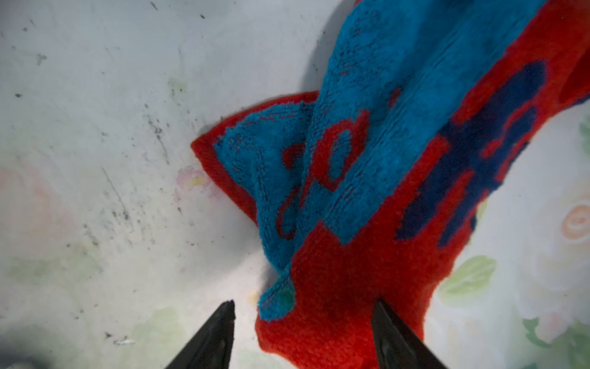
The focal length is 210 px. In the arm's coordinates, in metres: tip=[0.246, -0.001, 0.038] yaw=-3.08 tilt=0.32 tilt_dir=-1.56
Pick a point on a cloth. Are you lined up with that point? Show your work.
Cloth: at (361, 168)
Where the gripper would land: (299, 309)
Gap right in the image ≈ 0.025 m
Gap up in the image ≈ 0.061 m
Image right, in the arm's axes = (cos(yaw), sin(yaw)) = (cos(-3.08), sin(-3.08)) = (-0.998, -0.062)
Image up, in the arm's axes = (-sin(yaw), cos(yaw)) = (0.062, -0.998)
Move = gap right · image right + gap up · image up = 0.025 · (-0.998, -0.062) + 0.061 · (0.062, -0.998) = (-0.021, -0.062) m
Goal = tip + move = (0.246, -0.001) + (-0.021, -0.062) = (0.225, -0.063) m
Distance to move = √((-0.021)² + (-0.062)²) = 0.065 m
Lined up (within 0.02 m)? 0.065 ≥ 0.02, so no
